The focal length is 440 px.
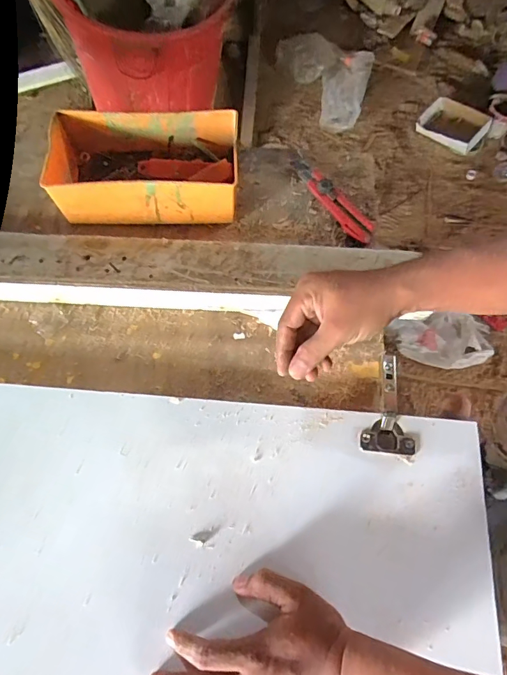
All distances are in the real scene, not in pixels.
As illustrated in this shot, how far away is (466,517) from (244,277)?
0.369 metres

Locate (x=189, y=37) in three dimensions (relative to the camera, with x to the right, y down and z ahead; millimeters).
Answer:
(-174, -822, 1201)

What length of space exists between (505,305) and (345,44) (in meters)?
2.111

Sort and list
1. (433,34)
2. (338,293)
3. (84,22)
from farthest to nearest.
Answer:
(433,34) → (84,22) → (338,293)

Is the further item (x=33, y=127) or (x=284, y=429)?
(x=33, y=127)

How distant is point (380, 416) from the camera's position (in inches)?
19.38

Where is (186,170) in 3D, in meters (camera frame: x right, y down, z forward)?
(-0.090, -0.225, 0.591)

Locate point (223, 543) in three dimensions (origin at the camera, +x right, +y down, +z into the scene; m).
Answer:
(-0.030, 0.210, 0.447)

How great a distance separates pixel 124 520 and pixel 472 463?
37.5 centimetres

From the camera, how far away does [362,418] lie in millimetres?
493

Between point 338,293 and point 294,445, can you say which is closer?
point 338,293

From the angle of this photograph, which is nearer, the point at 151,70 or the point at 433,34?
the point at 151,70

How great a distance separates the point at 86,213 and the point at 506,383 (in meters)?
1.309

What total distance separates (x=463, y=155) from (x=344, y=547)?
5.603 feet

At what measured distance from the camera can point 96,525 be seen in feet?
1.485

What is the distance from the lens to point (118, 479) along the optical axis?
468mm

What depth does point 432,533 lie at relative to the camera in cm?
45.9

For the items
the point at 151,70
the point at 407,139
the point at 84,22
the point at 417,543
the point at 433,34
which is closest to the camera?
the point at 417,543

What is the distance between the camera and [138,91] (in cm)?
132.3

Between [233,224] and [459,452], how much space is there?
1.314ft

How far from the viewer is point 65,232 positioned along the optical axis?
0.607 m

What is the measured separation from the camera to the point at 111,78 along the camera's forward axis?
130.5 cm

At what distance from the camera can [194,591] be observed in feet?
1.421
